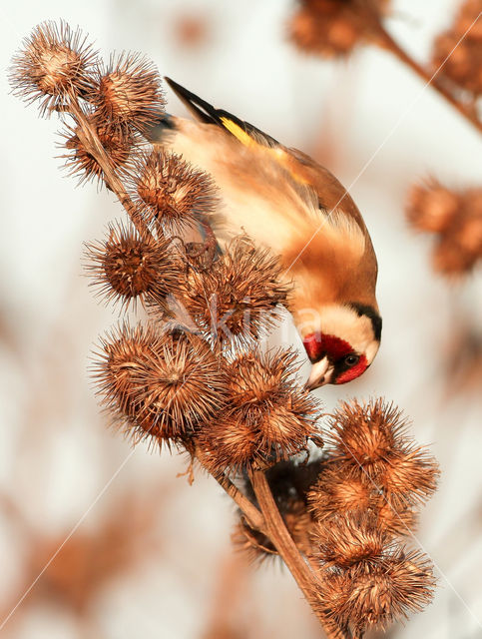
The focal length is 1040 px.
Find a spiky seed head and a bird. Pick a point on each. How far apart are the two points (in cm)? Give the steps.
Spiky seed head: pixel (159, 381), depth: about 28.4 cm
Bird: pixel (290, 231), depth: about 34.3 cm
Difference across the image: about 6.0 cm
Depth difference = 34.3 - 28.4 = 5.9 cm
Total distance = sqrt(difference across the image^2 + depth difference^2) = sqrt(6.0^2 + 5.9^2) = 8.4 cm
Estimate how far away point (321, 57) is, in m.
0.37
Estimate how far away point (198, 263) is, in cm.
30.5
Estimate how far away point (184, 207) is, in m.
0.30
